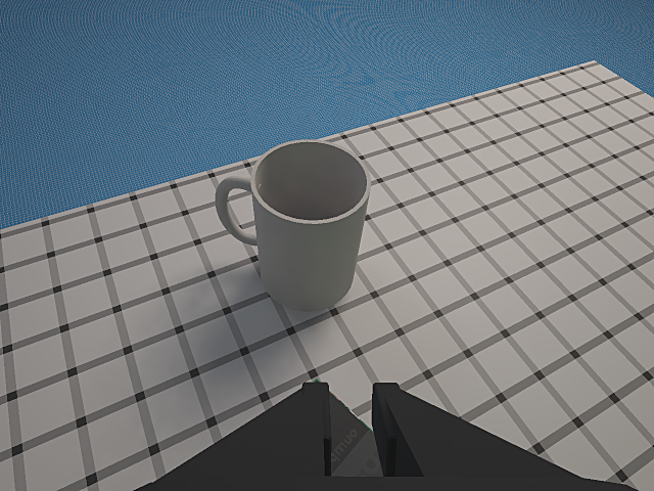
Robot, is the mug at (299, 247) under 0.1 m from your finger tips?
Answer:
No
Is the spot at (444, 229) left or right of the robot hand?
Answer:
Right
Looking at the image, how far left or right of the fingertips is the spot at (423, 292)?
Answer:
Right: 0.085 m
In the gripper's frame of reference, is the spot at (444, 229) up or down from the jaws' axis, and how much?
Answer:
Up: 0.021 m
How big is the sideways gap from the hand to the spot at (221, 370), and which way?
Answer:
Left: 0.085 m
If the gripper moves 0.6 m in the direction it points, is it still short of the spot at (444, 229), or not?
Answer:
No
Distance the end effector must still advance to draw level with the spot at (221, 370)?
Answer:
0.204 m
